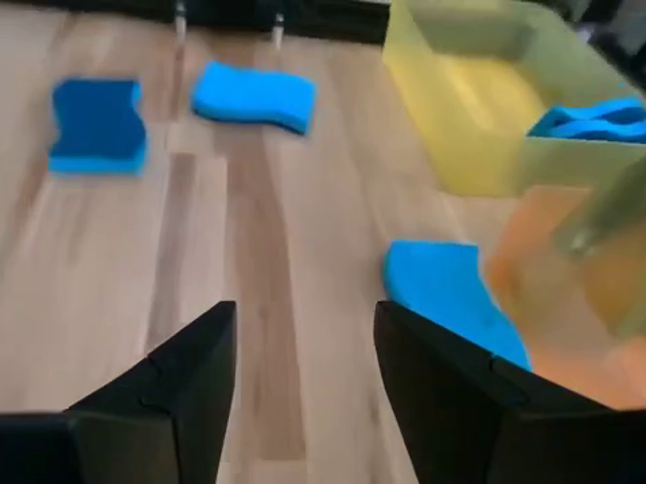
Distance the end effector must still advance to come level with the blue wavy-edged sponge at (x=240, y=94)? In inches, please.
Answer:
Approx. 12.5 inches
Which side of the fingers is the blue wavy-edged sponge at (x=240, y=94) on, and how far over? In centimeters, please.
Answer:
Left: 3.9 centimeters
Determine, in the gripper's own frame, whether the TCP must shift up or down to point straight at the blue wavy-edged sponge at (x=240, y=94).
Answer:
Up
